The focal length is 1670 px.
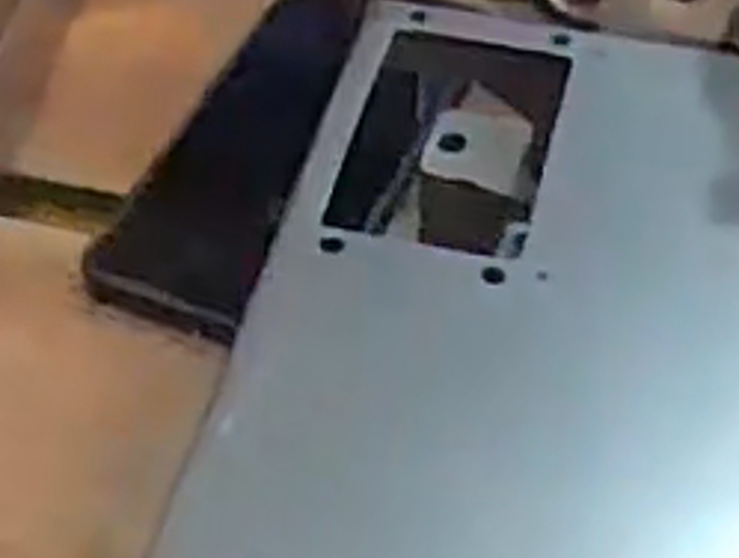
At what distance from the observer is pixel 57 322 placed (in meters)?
0.52

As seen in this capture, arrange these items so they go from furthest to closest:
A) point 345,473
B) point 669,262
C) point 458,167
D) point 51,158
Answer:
1. point 51,158
2. point 458,167
3. point 669,262
4. point 345,473

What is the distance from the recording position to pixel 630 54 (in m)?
0.40

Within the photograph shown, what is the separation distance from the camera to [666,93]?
391mm

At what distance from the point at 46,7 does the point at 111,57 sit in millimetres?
30

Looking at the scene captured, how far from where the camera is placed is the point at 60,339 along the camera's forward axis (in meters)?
0.52

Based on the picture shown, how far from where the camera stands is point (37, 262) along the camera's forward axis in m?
0.54

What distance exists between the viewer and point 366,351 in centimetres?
34.4

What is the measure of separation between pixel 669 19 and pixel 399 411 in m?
0.22

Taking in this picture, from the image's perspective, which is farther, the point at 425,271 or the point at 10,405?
the point at 10,405

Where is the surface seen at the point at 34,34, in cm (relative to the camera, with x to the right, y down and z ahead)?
(-11.7, -8.6, 57.9)

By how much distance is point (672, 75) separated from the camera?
0.40m

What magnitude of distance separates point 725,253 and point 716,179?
2.0cm

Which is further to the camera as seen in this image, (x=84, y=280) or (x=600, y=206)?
(x=84, y=280)

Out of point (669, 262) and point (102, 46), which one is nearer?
point (669, 262)

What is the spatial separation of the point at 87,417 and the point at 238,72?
0.14 meters

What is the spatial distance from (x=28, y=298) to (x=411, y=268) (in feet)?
0.67

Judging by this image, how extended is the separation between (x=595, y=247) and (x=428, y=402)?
0.178 ft

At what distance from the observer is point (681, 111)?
388 mm

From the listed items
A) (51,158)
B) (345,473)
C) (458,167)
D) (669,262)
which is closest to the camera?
(345,473)

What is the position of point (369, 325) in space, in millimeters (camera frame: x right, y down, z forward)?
(0, 9, 347)

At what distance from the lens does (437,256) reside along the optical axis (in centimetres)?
36.0

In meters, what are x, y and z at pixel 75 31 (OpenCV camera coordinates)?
(-0.106, -0.090, 0.599)
